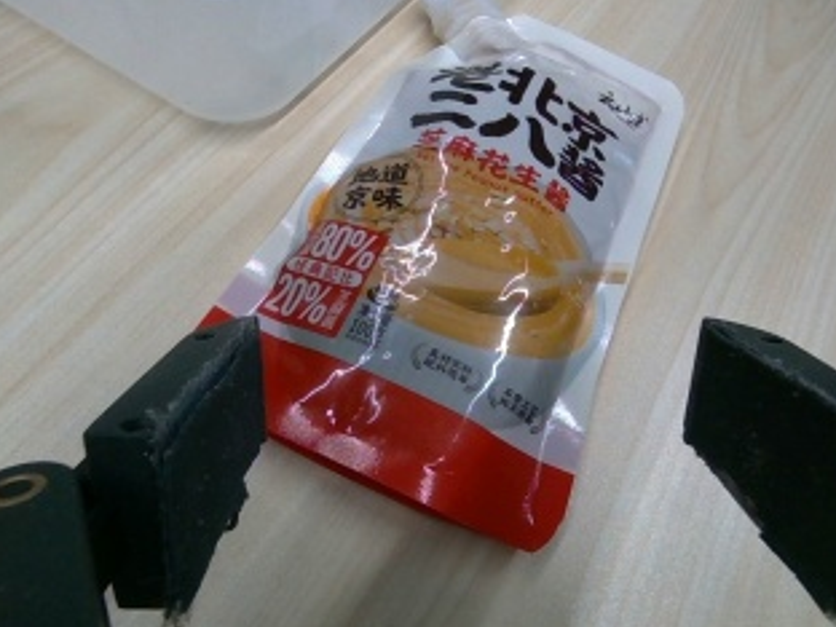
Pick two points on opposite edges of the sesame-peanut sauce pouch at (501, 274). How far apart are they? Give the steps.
Physical span ≈ 8.9 cm
Endpoints: (305, 190), (611, 321)
Apparent span = sqrt((611 - 305)^2 + (321 - 190)^2) = 333 px
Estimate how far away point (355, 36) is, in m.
0.19
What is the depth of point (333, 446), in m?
0.12
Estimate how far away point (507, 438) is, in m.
0.13
